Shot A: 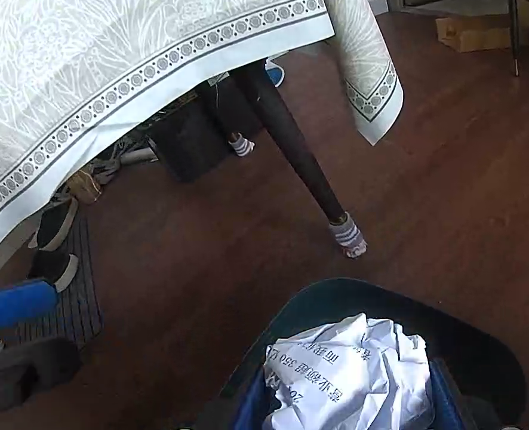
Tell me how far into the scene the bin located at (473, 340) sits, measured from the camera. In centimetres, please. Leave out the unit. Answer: 24.2
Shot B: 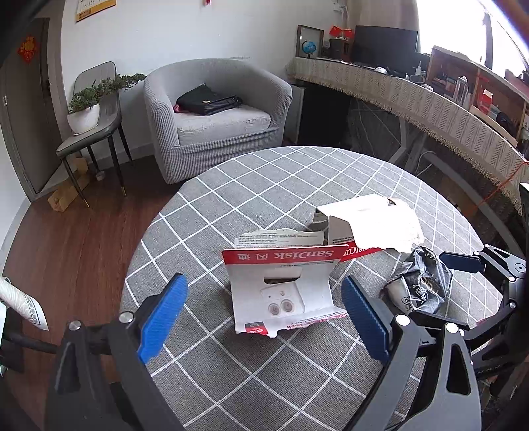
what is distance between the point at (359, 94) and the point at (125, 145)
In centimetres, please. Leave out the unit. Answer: 149.9
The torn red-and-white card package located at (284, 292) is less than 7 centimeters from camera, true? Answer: no
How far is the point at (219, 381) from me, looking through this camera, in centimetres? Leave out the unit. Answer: 9.7
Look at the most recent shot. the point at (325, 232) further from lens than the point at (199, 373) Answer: yes
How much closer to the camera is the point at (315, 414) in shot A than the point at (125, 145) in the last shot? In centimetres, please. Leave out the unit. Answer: 102.6
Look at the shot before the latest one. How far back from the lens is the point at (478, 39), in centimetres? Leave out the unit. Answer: 113.4
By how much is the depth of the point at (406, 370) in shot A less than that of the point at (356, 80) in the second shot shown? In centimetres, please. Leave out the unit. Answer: 70.7
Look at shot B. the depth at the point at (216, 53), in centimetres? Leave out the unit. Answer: 101.6
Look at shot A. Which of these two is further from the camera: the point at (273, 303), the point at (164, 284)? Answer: point at (164, 284)
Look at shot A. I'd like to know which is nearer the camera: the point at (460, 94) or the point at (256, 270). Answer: point at (256, 270)
